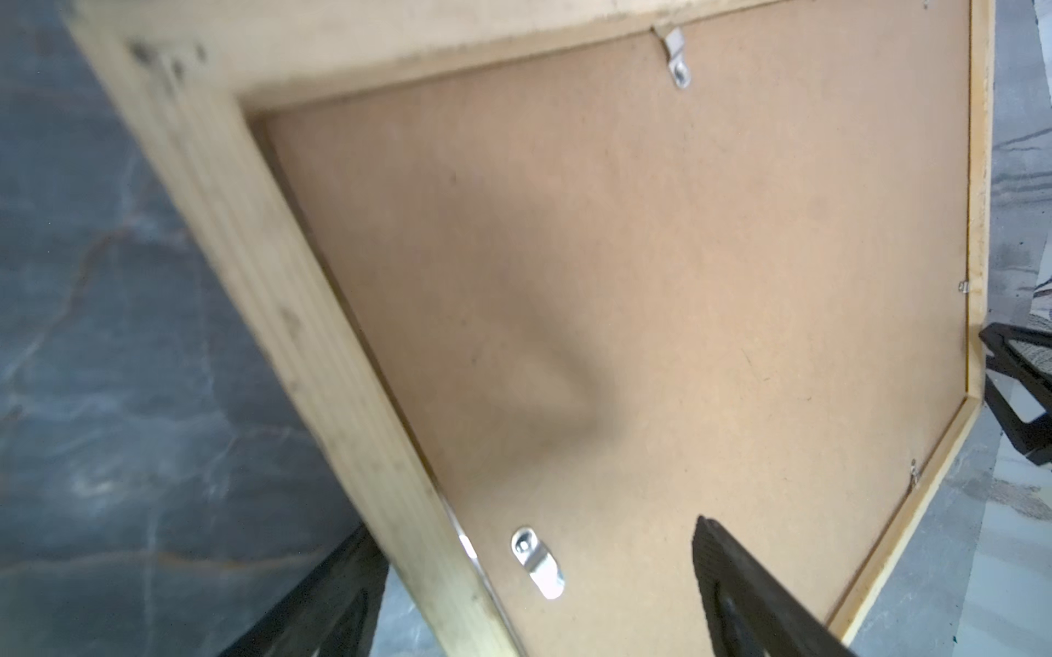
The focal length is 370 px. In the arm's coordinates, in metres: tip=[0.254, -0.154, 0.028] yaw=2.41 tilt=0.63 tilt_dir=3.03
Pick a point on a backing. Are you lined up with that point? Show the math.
Backing: pixel (626, 285)
Where the gripper would land if lowered straight down: (504, 500)
Error right in the image ~ 0.045 m
Error up in the image ~ 0.059 m
Image right, in the arm's axes = (cos(yaw), sin(yaw)) = (cos(2.41), sin(2.41)) = (-0.744, 0.668)
Image up, in the arm's axes = (-sin(yaw), cos(yaw)) = (-0.668, -0.744)
Move = error right * image right + error up * image up = 0.045 * (-0.744, 0.668) + 0.059 * (-0.668, -0.744) = (-0.073, -0.014) m
Target = tip + move = (0.254, -0.154) + (-0.073, -0.014) = (0.181, -0.168) m
Length of the move = sqrt((-0.073)**2 + (-0.014)**2) = 0.074 m
Lined up (within 0.02 m)? 0.074 >= 0.02, so no
